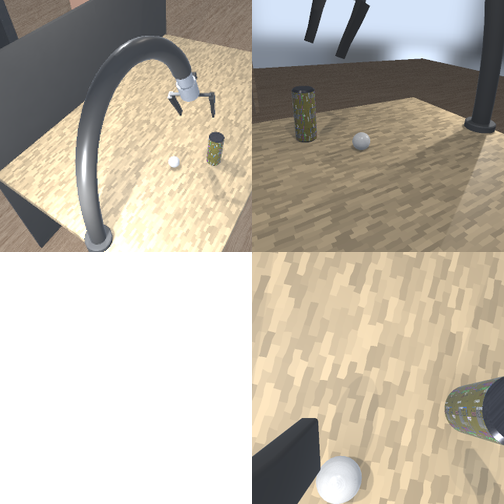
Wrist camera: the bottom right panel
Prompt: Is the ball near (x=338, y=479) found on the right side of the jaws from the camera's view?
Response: no

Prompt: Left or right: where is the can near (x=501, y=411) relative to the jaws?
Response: right

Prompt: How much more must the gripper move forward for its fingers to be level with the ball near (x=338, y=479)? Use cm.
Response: ~14.9 centimeters

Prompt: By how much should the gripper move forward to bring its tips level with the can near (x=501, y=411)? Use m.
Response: ~0.104 meters

